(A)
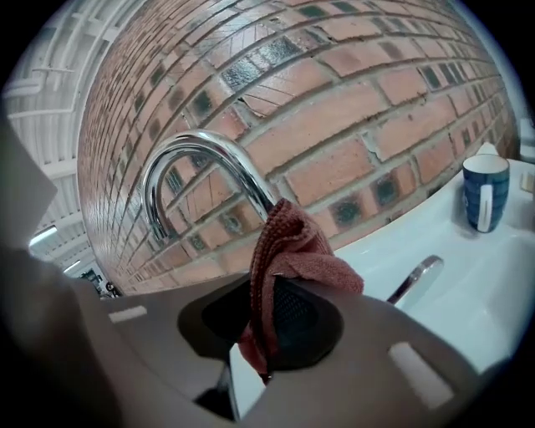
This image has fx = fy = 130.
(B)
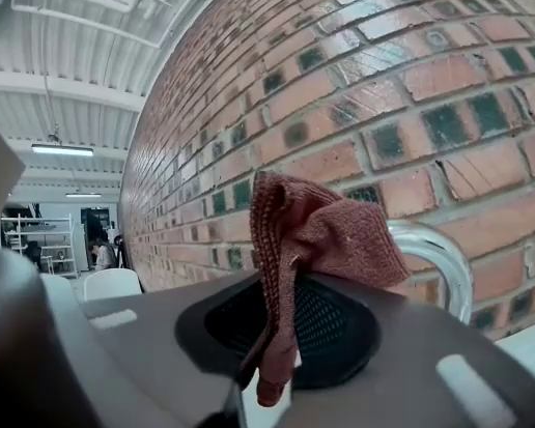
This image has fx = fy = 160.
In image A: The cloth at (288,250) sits 9 centimeters from the camera.
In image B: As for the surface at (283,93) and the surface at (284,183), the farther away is the surface at (283,93).
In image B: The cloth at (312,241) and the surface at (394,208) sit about 13 centimeters from each other.
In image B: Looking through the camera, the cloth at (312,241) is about 9 centimeters away.
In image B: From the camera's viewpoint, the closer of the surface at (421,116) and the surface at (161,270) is the surface at (421,116).
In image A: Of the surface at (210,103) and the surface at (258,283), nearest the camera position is the surface at (258,283).
